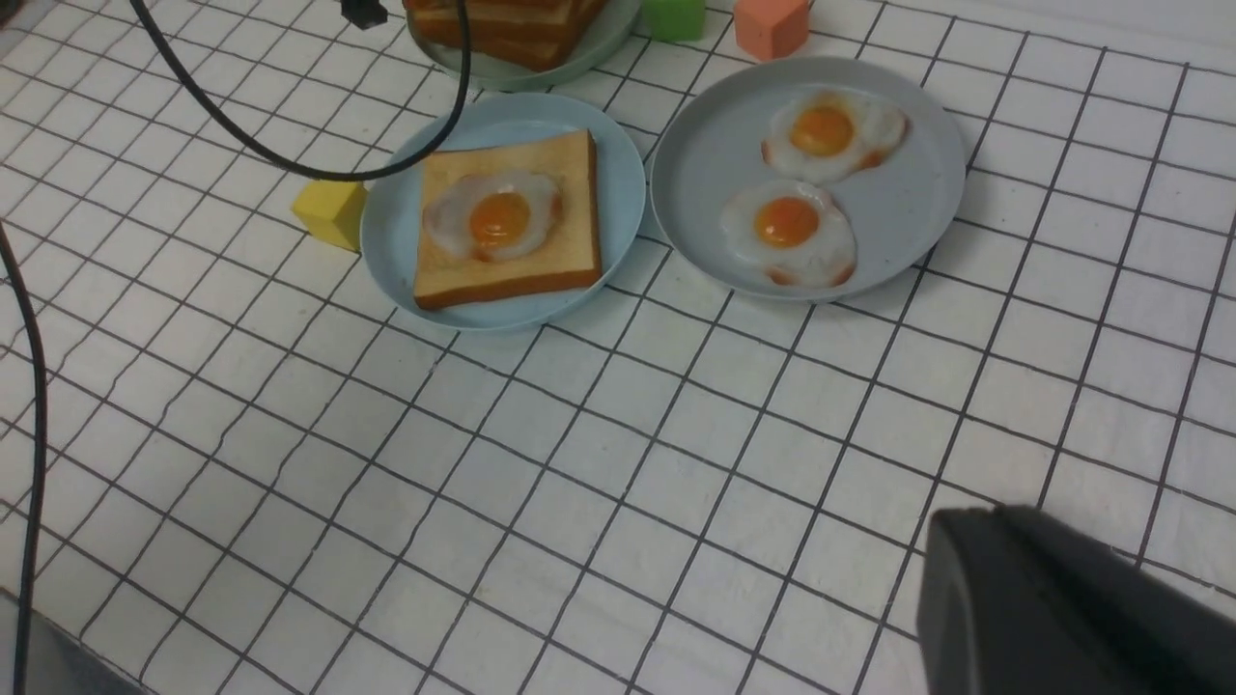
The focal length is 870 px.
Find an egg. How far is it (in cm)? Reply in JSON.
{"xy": [787, 233], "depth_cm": 52.4}
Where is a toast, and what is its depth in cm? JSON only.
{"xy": [457, 281], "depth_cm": 53.7}
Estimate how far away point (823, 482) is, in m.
0.457
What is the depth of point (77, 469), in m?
0.541
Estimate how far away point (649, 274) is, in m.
0.537
